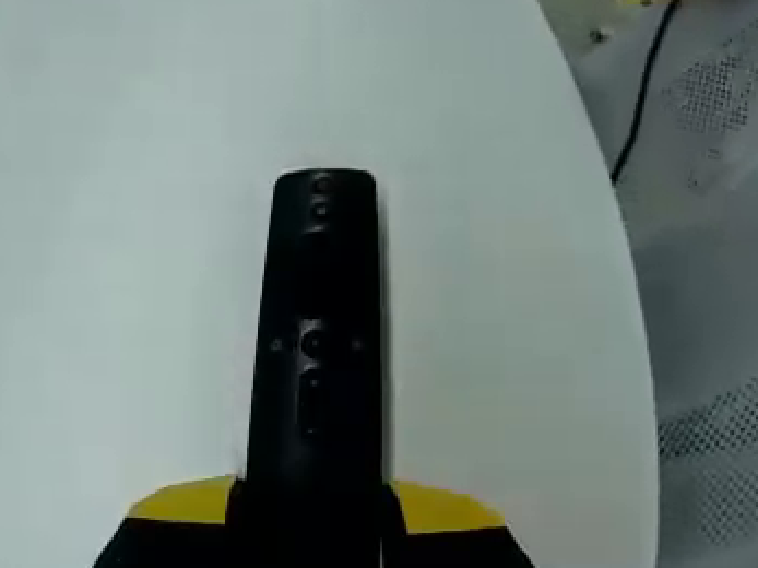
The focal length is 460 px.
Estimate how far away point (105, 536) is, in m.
0.110
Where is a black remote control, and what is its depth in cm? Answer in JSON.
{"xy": [306, 497], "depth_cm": 10.1}
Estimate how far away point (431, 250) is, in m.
0.174
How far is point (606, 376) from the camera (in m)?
0.155
